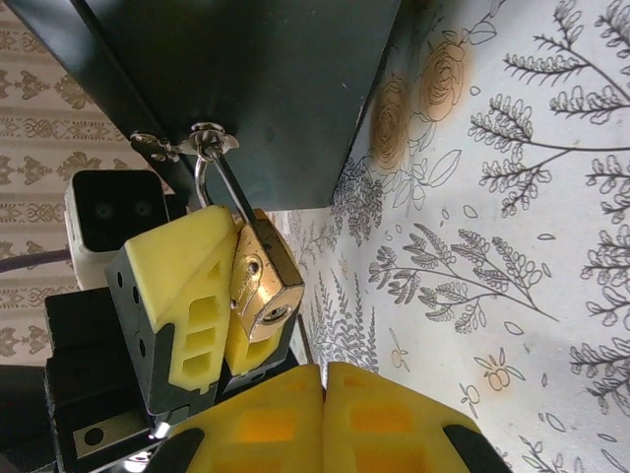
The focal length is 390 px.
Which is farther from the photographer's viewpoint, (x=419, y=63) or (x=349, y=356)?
(x=349, y=356)

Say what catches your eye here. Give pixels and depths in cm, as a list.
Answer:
- small brass padlock [264, 286]: 10.8 cm

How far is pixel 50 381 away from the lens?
13.8 cm

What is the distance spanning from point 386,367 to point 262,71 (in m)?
0.139

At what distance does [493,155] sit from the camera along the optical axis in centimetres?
11.0

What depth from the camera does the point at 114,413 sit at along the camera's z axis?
146mm

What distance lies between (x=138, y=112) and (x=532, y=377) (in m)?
0.139

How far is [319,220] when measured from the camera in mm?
282

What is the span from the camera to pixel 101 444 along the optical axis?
13.8 cm

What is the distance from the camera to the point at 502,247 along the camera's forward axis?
0.353ft

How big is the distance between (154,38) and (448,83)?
0.302 feet

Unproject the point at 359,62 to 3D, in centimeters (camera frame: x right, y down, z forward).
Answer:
(1.4, -5.6, 12.3)

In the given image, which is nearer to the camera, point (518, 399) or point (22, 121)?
point (518, 399)

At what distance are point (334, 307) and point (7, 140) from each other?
2.214 ft

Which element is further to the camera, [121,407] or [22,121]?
[22,121]

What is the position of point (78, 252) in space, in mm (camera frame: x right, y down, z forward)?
(-112, 8, 178)

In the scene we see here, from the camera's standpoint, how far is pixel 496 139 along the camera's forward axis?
109 millimetres

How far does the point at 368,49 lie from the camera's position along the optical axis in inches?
4.66
